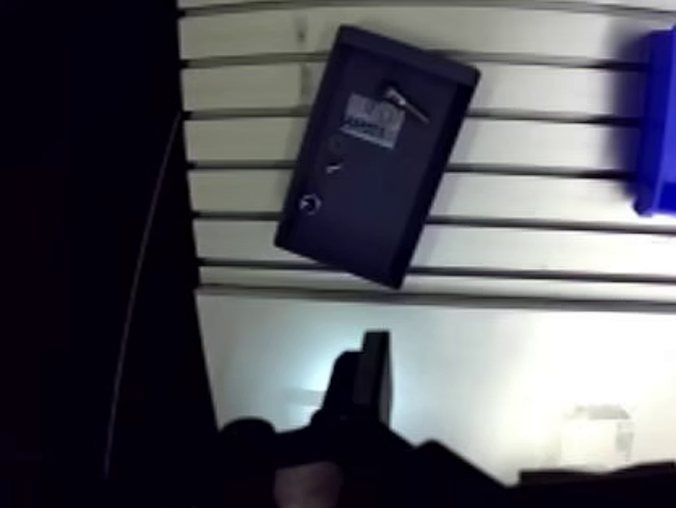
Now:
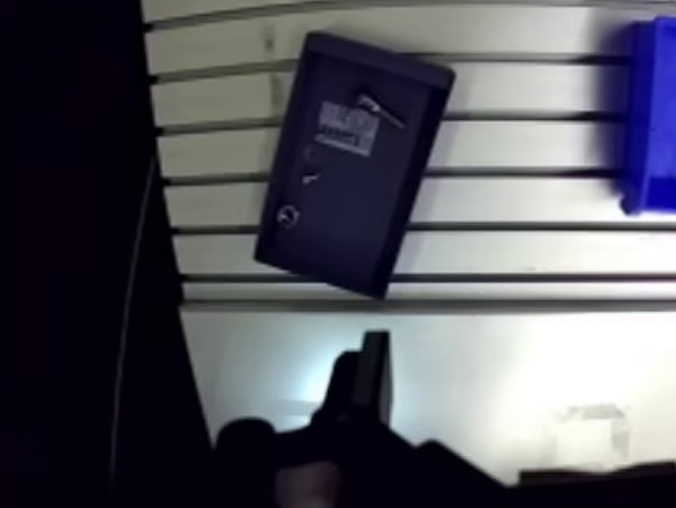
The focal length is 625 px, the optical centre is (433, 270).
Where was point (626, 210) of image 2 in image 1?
[638, 212]
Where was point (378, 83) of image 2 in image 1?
[406, 78]
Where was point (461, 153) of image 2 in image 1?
[481, 150]
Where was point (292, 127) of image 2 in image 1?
[319, 117]
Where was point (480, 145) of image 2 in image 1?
[501, 143]
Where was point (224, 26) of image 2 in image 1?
[257, 16]
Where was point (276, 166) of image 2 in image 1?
[301, 154]
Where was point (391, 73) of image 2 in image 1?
[418, 70]
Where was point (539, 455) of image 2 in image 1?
[542, 455]
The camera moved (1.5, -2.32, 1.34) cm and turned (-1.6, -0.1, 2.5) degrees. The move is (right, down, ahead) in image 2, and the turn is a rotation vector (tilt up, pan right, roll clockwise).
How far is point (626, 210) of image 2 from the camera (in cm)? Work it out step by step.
Same point in image 1: (638, 212)
Lens distortion: too large to triangulate
Depth by eye ≈ 50.3 cm
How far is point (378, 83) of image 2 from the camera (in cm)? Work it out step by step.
Same point in image 1: (406, 78)
Lens distortion: too large to triangulate
Depth by eye ≈ 50.4 cm
